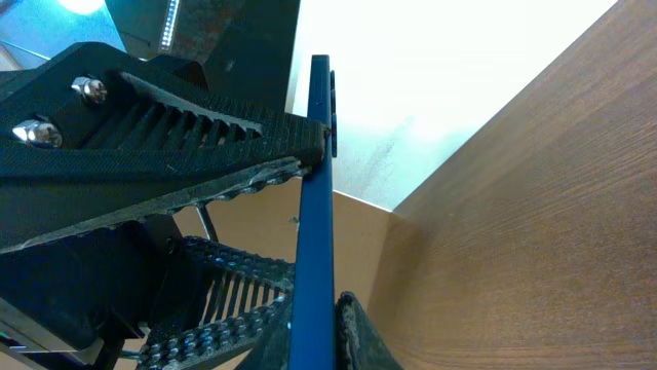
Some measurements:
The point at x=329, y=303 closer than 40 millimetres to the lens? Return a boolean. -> false
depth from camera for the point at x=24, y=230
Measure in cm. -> About 6.3 centimetres.
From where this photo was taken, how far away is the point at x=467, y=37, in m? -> Close to 0.474 metres.
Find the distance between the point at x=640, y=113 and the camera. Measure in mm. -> 308 millimetres from the camera.
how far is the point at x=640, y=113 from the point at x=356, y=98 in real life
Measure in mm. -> About 433 millimetres, straight-line.
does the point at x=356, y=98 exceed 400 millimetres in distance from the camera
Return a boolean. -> true
